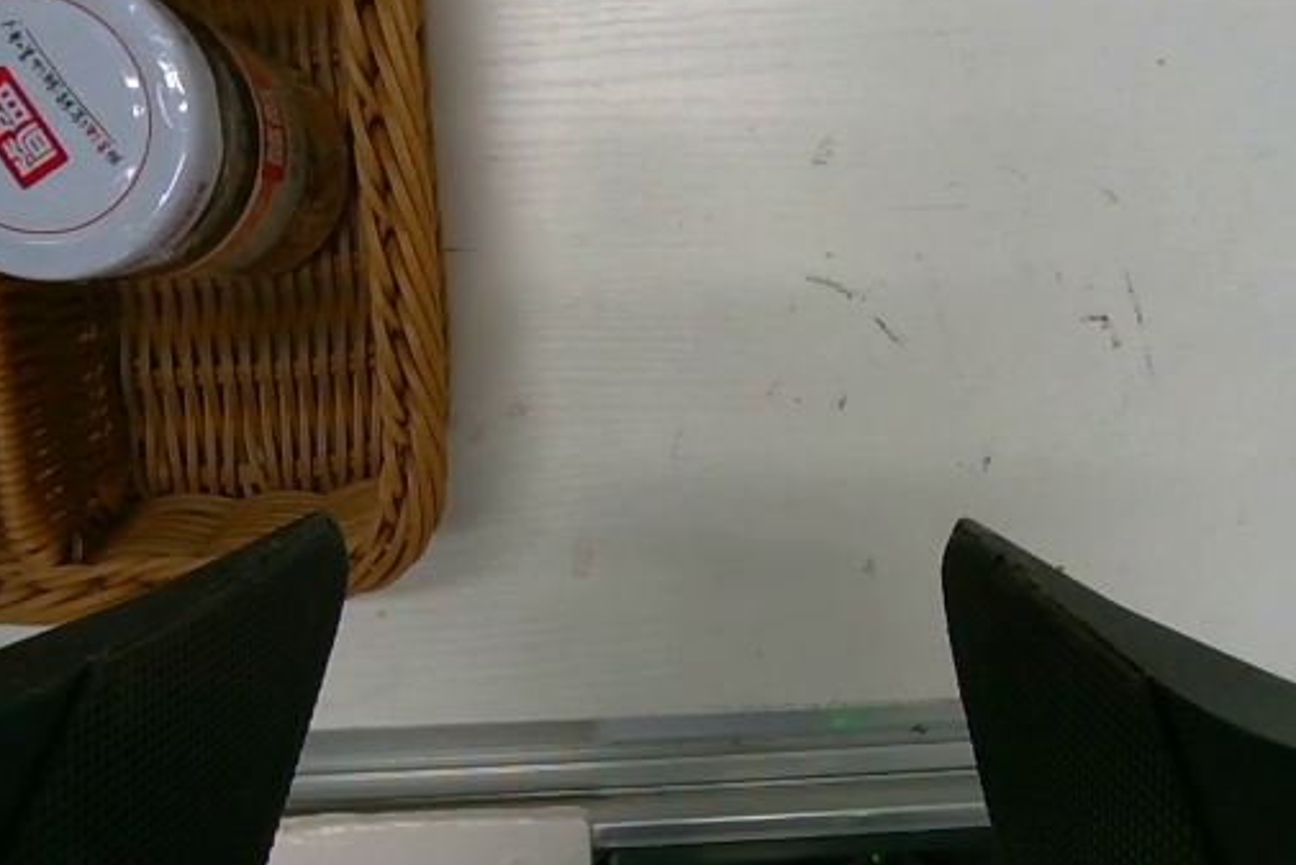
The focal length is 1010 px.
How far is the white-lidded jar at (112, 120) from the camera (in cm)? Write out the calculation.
Physical size ~ 5.7 cm
Endpoints: (23, 275), (174, 15)
Size in the image = sqrt((174 - 23)**2 + (275 - 15)**2) = 301 px
Distance from the camera = focal length * physical size / size in the image = 1010 * 5.7 / 301 = 19.1 cm
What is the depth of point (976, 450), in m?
0.318
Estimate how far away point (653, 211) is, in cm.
29.5
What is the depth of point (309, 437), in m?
0.298
